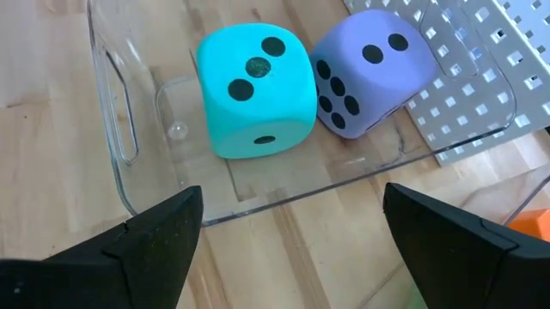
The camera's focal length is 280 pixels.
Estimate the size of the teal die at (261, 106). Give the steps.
Real size ≈ 10.3 cm
Edge pixels: (247, 24), (269, 153)
Size in pixels = √((269 − 247)² + (153 − 24)²) = 131 px
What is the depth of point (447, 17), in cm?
22.6
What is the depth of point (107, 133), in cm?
24.7
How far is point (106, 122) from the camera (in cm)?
25.0
